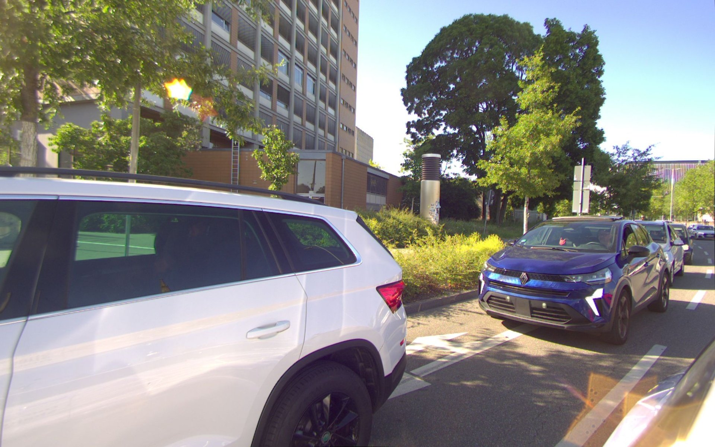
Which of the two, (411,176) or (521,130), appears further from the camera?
(411,176)

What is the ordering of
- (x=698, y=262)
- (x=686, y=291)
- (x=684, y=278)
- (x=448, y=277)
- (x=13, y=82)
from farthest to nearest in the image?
(x=698, y=262) → (x=684, y=278) → (x=686, y=291) → (x=448, y=277) → (x=13, y=82)

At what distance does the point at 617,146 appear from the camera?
19.5 m

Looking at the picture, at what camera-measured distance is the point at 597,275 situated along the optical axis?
450 cm

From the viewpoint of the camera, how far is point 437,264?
8.07m

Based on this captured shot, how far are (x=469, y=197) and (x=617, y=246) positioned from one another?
119 feet

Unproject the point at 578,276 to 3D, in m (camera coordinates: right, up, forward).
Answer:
(2.81, -0.68, 4.58)

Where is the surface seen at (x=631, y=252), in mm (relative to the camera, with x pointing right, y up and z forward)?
(3819, -442, 5057)

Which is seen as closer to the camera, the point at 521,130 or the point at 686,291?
the point at 686,291

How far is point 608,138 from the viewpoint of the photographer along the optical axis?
29.5 metres

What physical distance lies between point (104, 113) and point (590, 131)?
3195 centimetres

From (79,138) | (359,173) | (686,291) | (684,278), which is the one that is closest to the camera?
(686,291)

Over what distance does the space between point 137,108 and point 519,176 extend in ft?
32.7

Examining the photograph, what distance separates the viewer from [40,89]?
151 inches

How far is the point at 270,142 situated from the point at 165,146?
823cm

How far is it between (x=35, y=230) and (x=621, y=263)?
5.65 metres

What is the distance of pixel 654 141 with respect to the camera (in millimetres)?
27134

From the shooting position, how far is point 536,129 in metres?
10.9

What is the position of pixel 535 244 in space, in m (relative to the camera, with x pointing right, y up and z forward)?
(2.77, -0.37, 5.59)

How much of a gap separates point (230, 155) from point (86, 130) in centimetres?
777

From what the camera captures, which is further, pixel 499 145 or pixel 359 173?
pixel 359 173

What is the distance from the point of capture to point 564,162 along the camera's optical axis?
91.4 ft

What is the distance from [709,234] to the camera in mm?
35201
